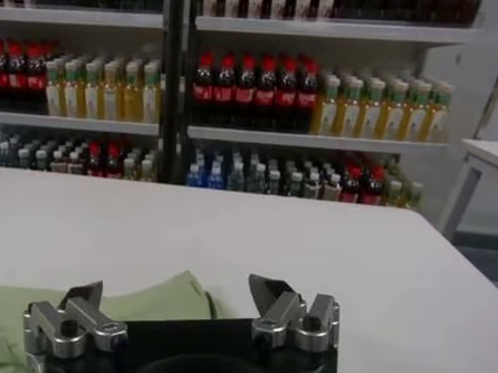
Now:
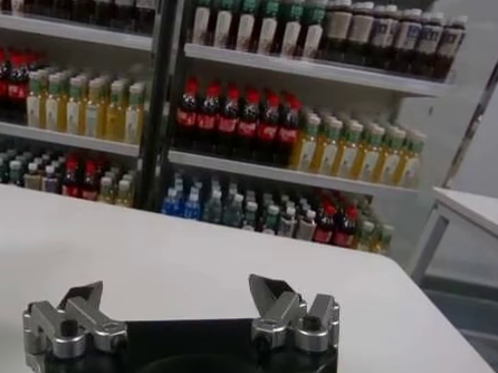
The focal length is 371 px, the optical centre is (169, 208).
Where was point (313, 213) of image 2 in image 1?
[337, 177]
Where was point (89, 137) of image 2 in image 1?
[109, 121]
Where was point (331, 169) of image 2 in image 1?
[353, 130]
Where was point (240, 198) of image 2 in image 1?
[262, 167]
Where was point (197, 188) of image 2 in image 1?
[218, 161]
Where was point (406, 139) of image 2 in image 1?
[433, 91]
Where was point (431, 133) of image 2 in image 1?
[459, 83]
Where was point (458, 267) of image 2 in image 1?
[497, 221]
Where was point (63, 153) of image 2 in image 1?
[85, 139]
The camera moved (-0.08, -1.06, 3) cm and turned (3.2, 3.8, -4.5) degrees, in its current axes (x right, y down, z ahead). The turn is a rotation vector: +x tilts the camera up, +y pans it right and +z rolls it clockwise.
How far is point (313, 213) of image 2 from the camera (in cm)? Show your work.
Same point in image 1: (337, 177)
Lens distortion: small
Without the rotation = (337, 177) rotated by (-3.2, -3.8, 4.5) degrees = (309, 210)
Disparity in x = 309 − 313 = -4 px, too small to triangulate
Depth ≈ 133.9 cm
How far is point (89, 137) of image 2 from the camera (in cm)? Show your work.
Same point in image 1: (109, 121)
Lens distortion: small
Without the rotation = (109, 121) rotated by (-3.2, -3.8, 4.5) degrees = (91, 136)
Disparity in x = 91 − 89 = 2 px, too small to triangulate
Depth ≈ 132.9 cm
